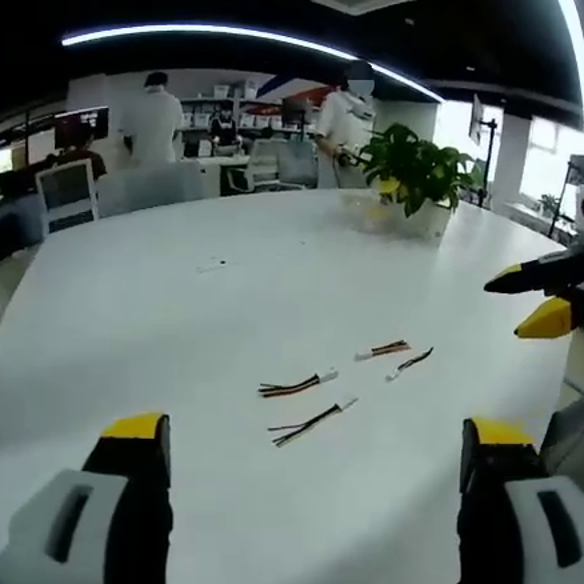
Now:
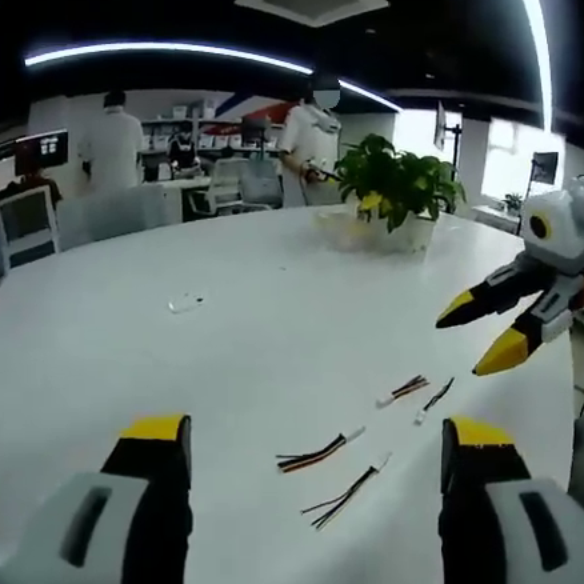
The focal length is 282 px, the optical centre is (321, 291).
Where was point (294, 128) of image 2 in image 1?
[329, 113]
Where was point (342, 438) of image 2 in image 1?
[316, 377]
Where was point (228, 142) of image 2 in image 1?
[269, 122]
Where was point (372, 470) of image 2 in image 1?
[336, 407]
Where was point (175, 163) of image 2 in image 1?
[217, 139]
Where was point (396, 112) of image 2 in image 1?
[438, 103]
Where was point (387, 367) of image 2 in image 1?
[374, 329]
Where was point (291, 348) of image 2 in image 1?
[293, 305]
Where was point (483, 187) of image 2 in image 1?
[521, 185]
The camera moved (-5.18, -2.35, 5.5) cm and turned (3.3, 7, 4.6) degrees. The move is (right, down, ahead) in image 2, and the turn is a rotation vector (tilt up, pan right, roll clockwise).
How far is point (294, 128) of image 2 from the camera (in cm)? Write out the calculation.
In image 1: (329, 113)
Lens distortion: too large to triangulate
Estimated depth ~ 140.5 cm
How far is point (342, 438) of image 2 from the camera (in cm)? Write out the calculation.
In image 1: (316, 377)
Lens distortion: too large to triangulate
Estimated depth ~ 23.8 cm
